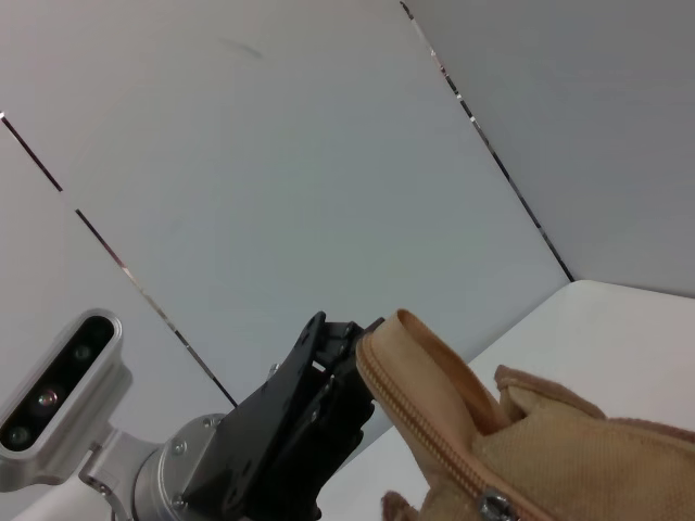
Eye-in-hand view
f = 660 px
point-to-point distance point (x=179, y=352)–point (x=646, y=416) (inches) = 17.7
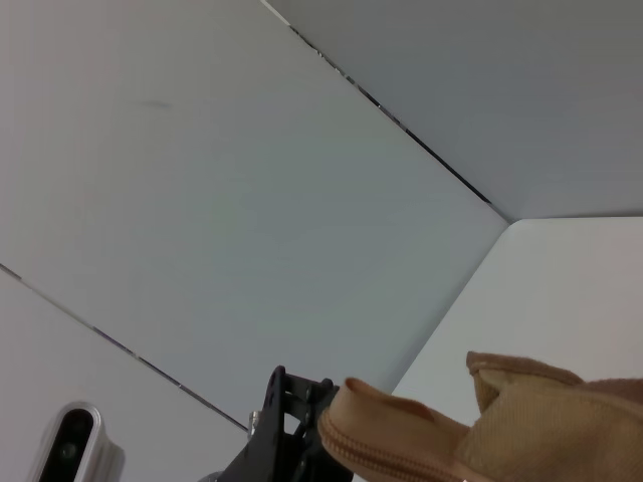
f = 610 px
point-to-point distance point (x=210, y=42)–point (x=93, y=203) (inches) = 8.4
